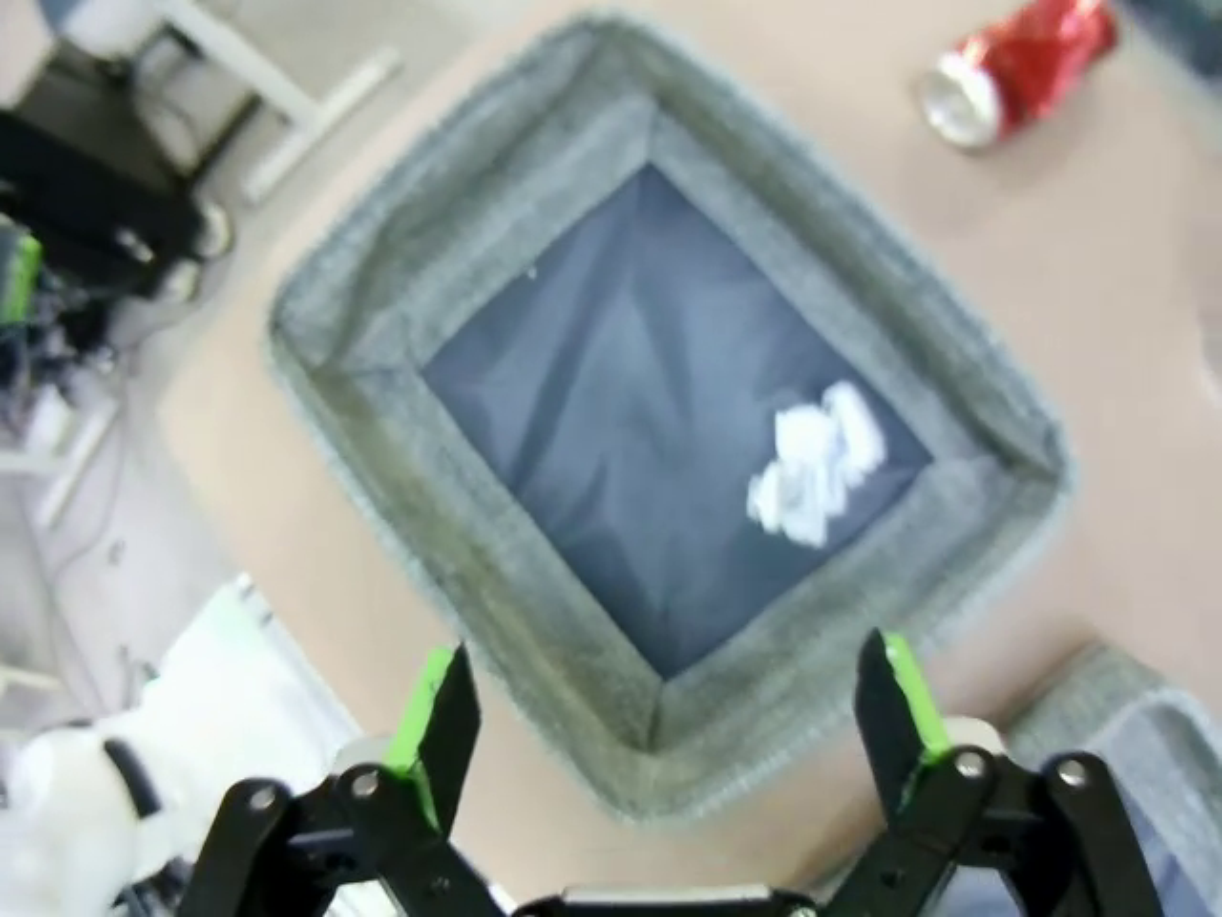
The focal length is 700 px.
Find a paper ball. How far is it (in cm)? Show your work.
Position in the image: (816, 461)
Endpoints: (764, 530), (858, 395)
Apparent size = √((858 - 764)² + (530 - 395)²) = 165 px
True size ≈ 7.5 cm
Distance from the camera = focal length · true size / apparent size = 700 · 7.5 / 165 = 31.8 cm
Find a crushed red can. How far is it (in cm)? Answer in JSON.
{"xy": [1011, 69], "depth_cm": 25.8}
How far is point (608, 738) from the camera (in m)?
0.293
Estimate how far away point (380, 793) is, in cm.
9.4
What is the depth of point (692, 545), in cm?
31.8
